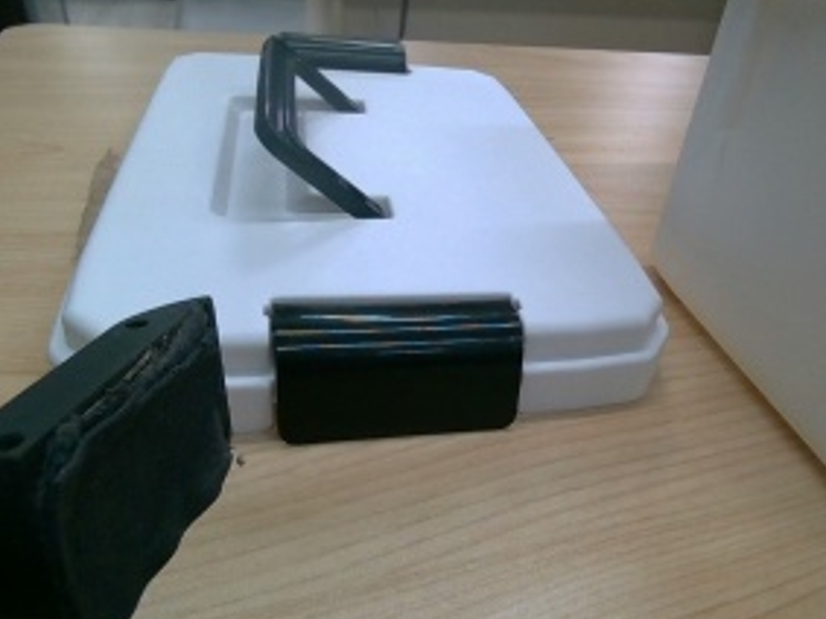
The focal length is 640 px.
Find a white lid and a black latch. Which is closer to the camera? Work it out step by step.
White lid: pixel (439, 179), depth ~ 24.2 cm
Black latch: pixel (395, 366), depth ~ 16.7 cm
Depths: 16.7 < 24.2
Closer: black latch
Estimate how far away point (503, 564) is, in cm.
14.9
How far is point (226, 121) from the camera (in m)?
0.261
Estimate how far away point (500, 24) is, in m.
1.536
